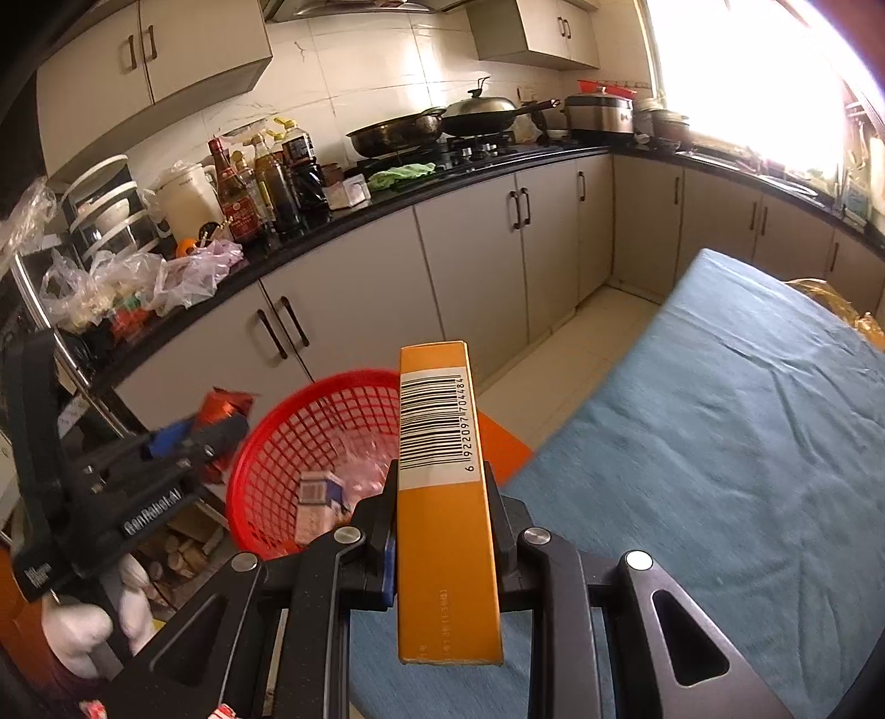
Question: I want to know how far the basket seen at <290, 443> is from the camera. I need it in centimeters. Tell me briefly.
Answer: Depth: 32 cm.

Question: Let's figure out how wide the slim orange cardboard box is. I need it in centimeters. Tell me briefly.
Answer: It measures about 2 cm.

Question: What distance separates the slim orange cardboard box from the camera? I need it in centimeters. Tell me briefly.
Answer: Roughly 7 cm.

